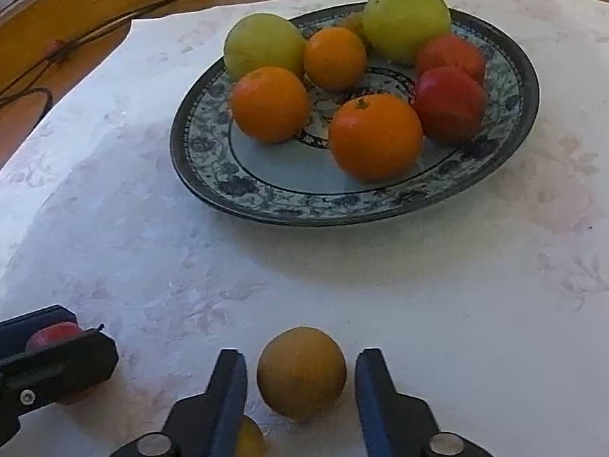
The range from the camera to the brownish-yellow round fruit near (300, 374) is 11cm.
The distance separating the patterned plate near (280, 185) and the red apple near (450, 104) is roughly 8cm.
